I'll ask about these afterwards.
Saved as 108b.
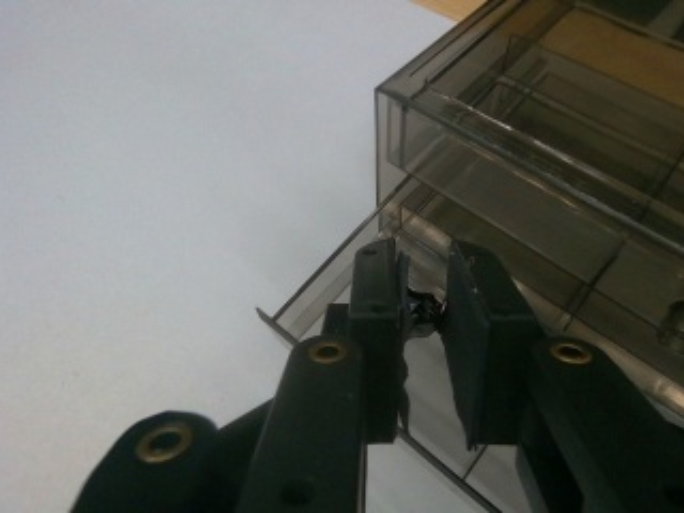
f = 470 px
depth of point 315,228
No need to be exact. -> 9 inches.
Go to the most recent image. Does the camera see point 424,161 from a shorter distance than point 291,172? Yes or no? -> Yes.
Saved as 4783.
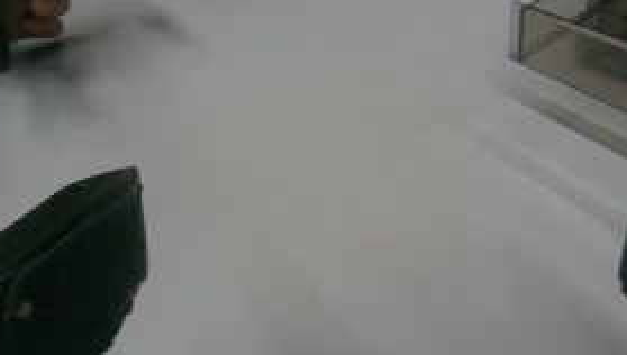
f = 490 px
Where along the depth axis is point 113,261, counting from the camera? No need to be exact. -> 3 inches.
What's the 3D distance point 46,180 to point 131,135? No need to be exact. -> 2 inches.
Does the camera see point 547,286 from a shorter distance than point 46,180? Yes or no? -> Yes.
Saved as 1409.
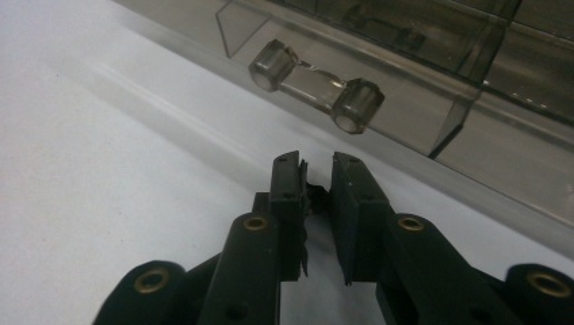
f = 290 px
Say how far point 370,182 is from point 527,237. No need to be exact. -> 3 inches.
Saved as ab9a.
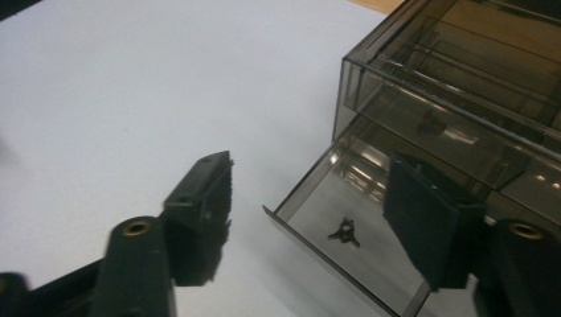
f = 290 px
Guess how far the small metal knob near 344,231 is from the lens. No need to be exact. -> 7 inches.
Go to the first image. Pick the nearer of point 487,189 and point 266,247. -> Point 487,189.
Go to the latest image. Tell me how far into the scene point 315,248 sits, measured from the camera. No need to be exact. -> 5 inches.
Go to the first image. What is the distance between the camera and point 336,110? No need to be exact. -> 11 inches.
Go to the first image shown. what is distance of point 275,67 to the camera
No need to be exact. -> 12 inches.
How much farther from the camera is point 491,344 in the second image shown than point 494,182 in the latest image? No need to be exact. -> 2 inches.
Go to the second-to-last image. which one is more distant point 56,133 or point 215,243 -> Point 56,133.
